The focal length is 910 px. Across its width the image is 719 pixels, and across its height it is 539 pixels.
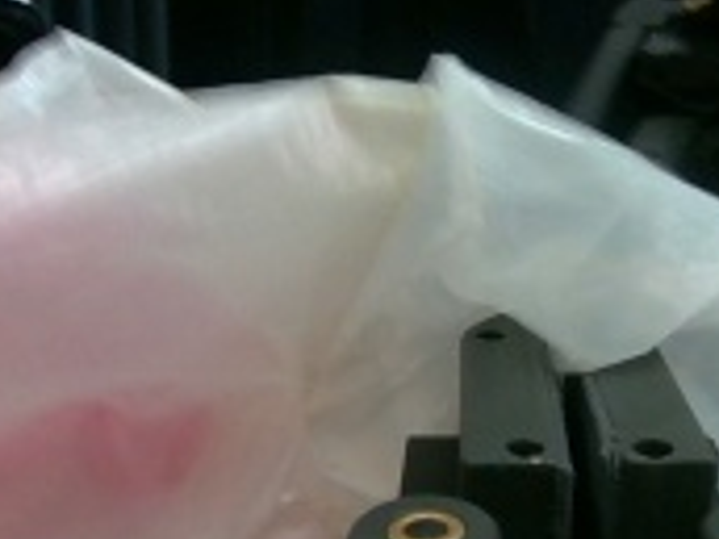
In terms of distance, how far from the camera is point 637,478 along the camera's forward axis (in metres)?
0.07

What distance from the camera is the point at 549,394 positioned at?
9.1 cm

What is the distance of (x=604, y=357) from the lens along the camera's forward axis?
100mm

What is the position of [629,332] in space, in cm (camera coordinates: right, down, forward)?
(3.1, 0.7, 10.2)

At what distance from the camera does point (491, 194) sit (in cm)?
11.7

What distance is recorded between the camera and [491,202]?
118mm

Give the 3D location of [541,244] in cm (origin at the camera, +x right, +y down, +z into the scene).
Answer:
(2.3, -0.3, 11.4)

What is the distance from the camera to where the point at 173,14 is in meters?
1.97

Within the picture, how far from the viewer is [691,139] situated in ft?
0.57

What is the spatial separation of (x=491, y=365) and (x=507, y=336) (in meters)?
0.01

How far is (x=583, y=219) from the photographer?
0.11 metres

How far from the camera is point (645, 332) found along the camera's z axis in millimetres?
101

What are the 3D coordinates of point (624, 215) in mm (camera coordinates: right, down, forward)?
(34, -7, 113)
